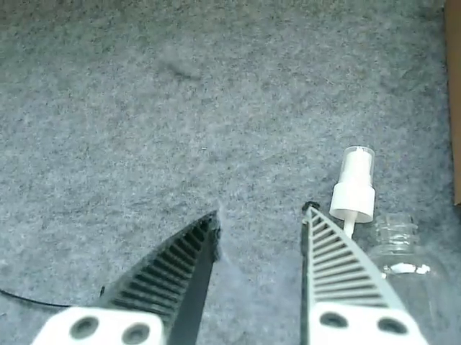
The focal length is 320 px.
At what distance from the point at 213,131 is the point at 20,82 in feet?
0.572

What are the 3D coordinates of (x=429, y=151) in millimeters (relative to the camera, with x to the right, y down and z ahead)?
(120, -12, 196)

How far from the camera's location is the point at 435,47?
21.9 cm

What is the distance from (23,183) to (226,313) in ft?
0.561

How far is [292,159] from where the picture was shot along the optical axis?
208 millimetres

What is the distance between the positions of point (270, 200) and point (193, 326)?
0.365ft

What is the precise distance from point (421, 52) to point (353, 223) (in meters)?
0.131

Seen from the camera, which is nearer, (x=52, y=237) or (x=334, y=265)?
(x=334, y=265)

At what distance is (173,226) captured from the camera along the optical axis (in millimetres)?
205

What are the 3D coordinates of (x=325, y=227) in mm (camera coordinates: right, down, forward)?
(35, 20, 119)

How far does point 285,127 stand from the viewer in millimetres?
216

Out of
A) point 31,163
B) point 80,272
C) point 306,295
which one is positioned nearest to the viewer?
point 306,295

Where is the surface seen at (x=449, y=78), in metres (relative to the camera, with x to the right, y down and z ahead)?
(0.138, -0.058, 0.204)

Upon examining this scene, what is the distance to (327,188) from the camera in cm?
19.8

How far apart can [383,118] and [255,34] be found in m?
0.113

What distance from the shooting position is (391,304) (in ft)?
0.264

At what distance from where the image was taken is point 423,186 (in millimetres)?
189

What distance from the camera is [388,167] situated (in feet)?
0.645

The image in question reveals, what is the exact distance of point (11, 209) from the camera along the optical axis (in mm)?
229

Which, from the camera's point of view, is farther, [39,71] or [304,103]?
[39,71]

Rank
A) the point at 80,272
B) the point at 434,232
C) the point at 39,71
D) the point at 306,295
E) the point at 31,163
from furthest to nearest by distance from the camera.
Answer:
the point at 39,71, the point at 31,163, the point at 80,272, the point at 434,232, the point at 306,295

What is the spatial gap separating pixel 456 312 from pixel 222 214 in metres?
0.134

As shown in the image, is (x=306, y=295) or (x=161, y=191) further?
(x=161, y=191)
